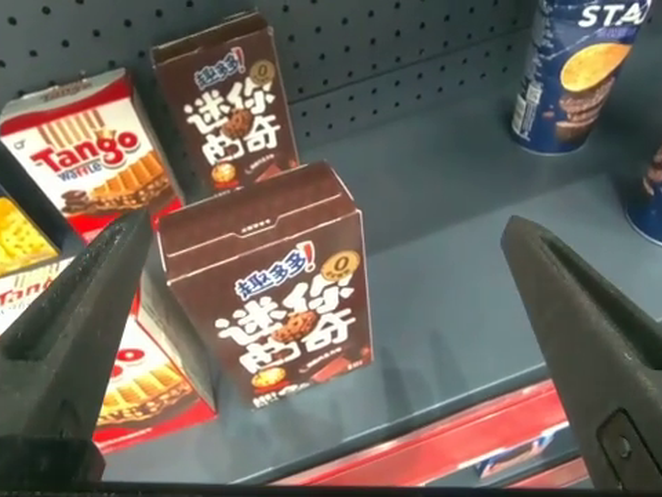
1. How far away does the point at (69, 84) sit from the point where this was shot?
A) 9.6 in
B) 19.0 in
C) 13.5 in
C)
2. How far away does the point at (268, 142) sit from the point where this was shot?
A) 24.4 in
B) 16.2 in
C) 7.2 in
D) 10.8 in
B)
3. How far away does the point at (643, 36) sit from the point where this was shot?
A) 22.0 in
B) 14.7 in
A)
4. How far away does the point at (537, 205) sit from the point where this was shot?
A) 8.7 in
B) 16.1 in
B)
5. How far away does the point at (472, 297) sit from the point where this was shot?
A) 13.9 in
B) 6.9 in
A)
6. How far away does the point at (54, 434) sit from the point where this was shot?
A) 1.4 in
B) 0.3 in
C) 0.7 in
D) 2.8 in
D)
